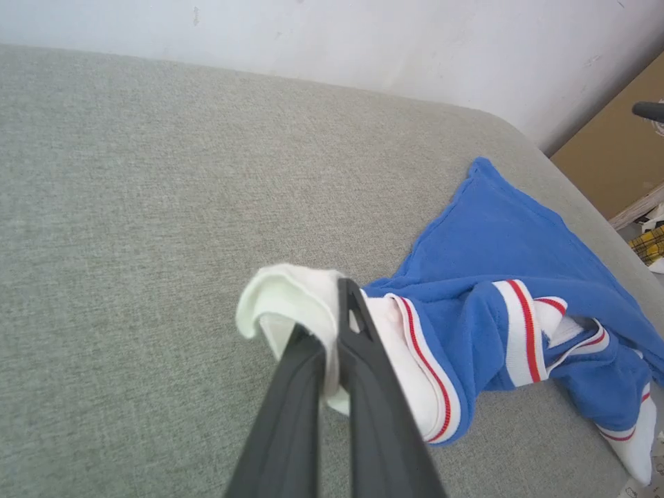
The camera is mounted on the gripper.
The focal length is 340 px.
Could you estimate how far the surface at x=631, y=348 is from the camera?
Somewhere near 28.0 cm.

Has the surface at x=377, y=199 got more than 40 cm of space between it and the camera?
No

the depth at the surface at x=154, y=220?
19.7 cm from the camera.

